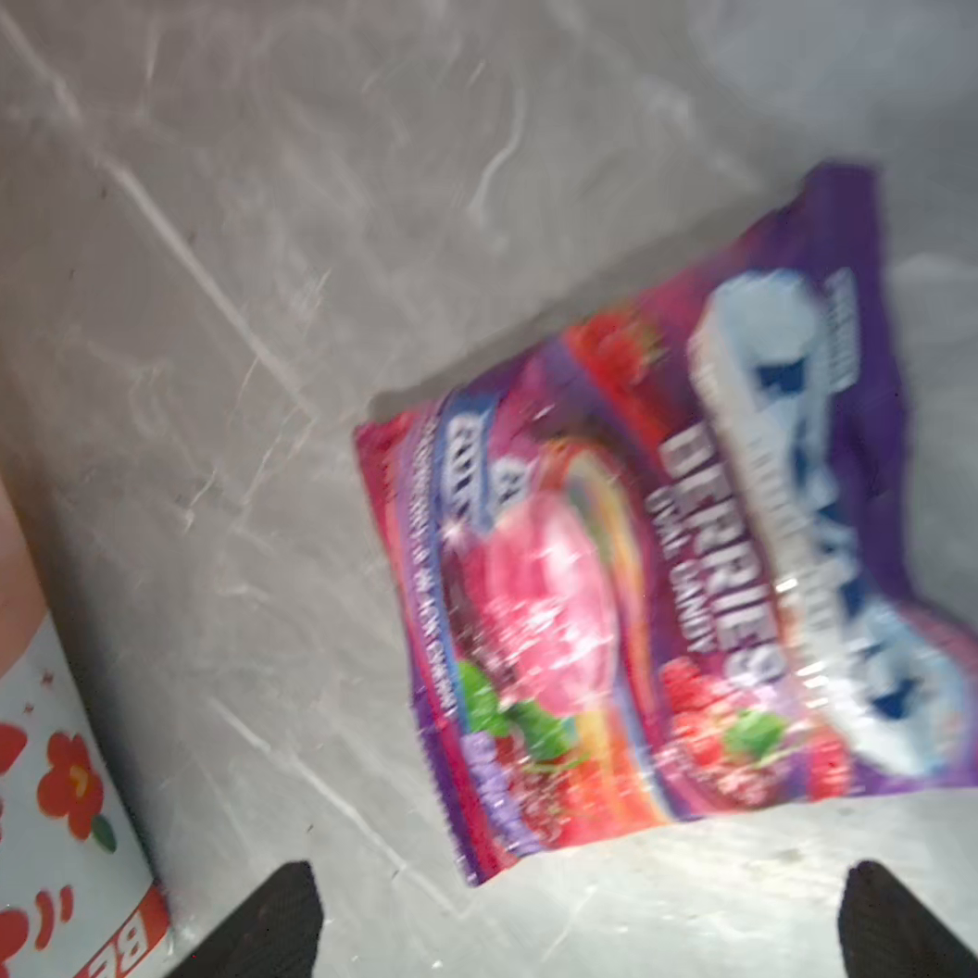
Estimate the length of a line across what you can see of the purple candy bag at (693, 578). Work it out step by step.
True size ≈ 11.5 cm
Edges: (582, 322), (790, 800)
Apparent size = √((790 - 582)² + (800 - 322)²) = 521 px
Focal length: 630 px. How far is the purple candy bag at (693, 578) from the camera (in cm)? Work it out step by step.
Depth = focal length × true size / apparent size = 630 × 11.5 / 521 = 13.9 cm
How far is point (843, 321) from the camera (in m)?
0.135
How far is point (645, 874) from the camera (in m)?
0.189
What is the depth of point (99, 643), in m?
0.262
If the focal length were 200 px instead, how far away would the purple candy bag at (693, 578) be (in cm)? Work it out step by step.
Depth = focal length × true size / apparent size = 200 × 11.5 / 521 = 4.4 cm
